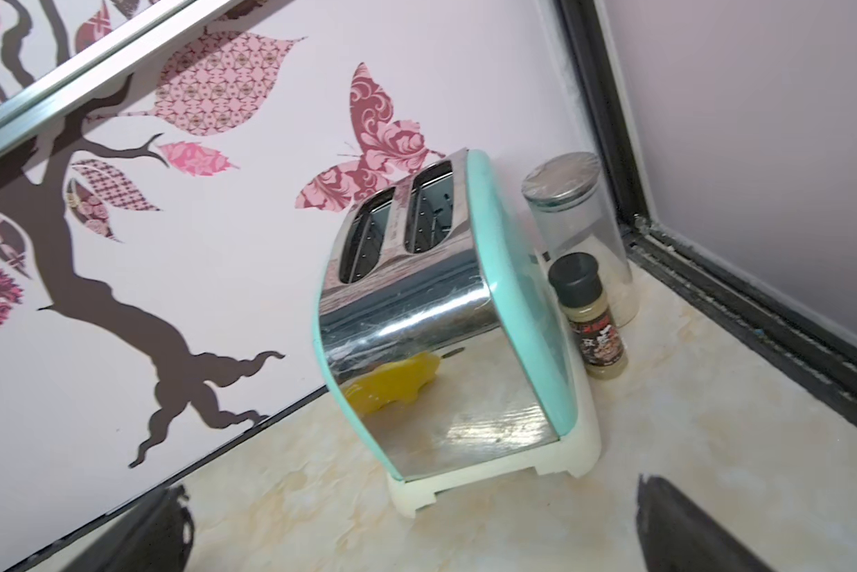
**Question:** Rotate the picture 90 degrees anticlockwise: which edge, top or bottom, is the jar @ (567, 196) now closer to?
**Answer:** top

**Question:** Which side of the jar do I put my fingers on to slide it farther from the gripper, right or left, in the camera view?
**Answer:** left

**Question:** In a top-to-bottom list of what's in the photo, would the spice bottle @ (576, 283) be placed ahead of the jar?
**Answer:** no

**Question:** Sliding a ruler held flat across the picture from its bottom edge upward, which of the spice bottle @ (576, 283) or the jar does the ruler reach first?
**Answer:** the spice bottle

